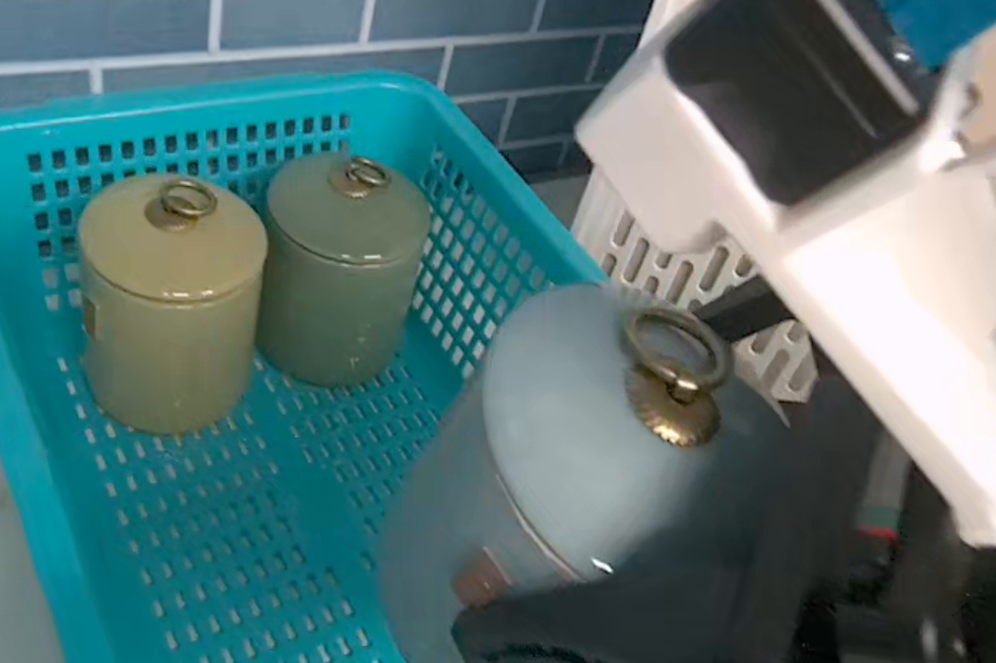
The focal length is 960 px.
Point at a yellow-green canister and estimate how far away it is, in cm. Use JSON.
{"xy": [172, 233], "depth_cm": 41.1}
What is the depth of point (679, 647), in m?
0.15
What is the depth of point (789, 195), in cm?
12.6
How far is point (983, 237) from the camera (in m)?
0.15
